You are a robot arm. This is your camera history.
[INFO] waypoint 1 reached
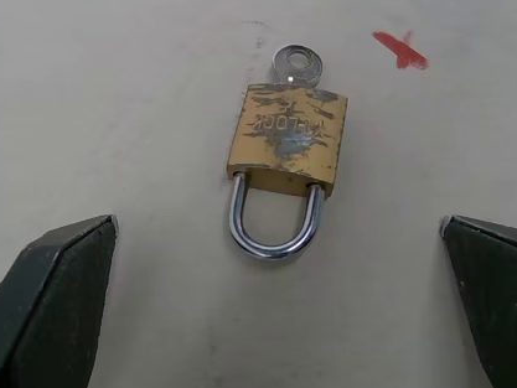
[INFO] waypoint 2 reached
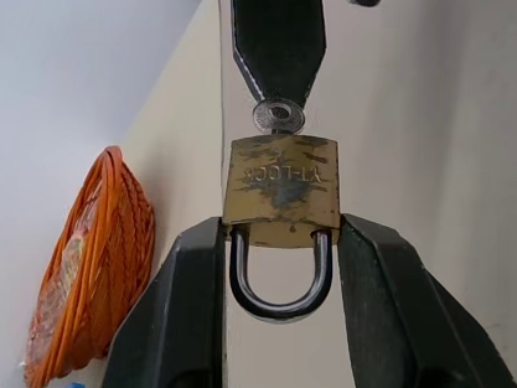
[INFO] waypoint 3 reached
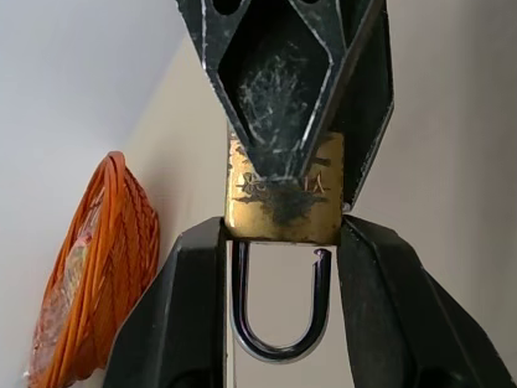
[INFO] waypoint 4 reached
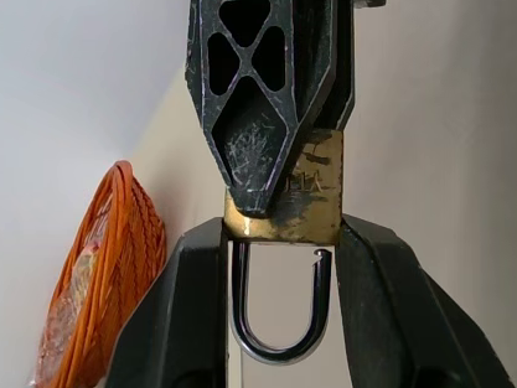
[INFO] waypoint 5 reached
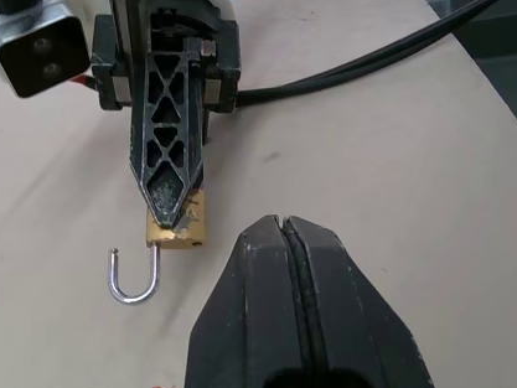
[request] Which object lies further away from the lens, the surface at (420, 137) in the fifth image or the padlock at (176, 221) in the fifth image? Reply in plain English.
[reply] The surface at (420, 137) in the fifth image is the more distant one.
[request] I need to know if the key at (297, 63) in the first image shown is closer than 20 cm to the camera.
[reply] yes
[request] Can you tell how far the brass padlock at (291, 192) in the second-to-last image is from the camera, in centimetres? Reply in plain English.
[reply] The camera is 8.8 cm from the brass padlock at (291, 192) in the second-to-last image.
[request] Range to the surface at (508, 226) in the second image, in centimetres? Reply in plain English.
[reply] Somewhere near 17.0 cm.
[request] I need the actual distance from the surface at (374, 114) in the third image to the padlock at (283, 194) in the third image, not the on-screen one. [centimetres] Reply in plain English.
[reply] I'd say 2.5 cm.
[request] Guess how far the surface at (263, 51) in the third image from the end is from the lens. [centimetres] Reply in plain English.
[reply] Maybe 7.0 cm.
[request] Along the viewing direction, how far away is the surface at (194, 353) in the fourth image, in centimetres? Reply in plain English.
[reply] Estimated at 6.0 cm.
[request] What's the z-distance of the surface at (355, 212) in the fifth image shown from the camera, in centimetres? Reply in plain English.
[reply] 21.3 cm.
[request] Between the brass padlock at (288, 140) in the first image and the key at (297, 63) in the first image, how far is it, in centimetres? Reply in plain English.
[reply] Approximately 2.9 cm.
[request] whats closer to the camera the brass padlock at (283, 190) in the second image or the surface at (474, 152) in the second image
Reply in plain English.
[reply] The nearer one is the brass padlock at (283, 190) in the second image.
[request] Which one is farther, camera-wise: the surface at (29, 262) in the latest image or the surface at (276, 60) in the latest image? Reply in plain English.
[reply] The surface at (276, 60) in the latest image is more distant.
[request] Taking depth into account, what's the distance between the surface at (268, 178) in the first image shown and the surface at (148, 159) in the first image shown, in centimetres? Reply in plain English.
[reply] Close to 2.9 cm.
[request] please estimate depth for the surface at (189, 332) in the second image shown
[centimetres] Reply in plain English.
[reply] Looks like 6.3 cm.
